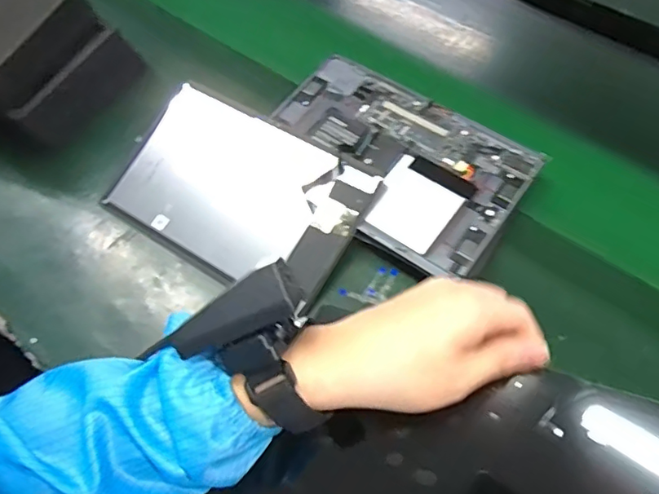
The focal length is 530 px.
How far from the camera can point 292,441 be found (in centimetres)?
37.2

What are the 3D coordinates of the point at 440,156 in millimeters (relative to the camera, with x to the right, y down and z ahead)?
(109, -88, 516)

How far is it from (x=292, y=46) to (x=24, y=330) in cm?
92.8

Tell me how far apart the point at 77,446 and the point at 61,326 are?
0.23m

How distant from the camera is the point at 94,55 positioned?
56.3 cm

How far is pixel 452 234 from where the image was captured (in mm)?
477

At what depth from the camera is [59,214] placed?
553mm

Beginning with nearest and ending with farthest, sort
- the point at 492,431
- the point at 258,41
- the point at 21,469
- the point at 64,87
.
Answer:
the point at 21,469 < the point at 64,87 < the point at 492,431 < the point at 258,41

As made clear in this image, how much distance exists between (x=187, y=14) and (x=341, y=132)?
65.2cm

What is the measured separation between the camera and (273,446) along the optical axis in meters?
0.37

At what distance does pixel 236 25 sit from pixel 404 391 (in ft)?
3.35

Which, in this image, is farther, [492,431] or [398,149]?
[492,431]

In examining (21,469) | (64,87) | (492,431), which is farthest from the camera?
(492,431)

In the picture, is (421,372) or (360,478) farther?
(360,478)

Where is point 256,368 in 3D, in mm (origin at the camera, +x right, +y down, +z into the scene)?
(-39, 65, 280)

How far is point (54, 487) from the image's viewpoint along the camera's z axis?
0.28 m

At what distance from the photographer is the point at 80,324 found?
483mm

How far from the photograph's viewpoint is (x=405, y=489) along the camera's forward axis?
0.66 m

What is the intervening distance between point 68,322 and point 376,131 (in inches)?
13.54

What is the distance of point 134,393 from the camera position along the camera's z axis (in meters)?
0.29

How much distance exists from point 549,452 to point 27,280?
58.6 cm

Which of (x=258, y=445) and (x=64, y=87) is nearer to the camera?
(x=258, y=445)

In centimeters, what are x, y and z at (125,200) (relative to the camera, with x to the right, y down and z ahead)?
(-21.1, -4.8, 54.6)
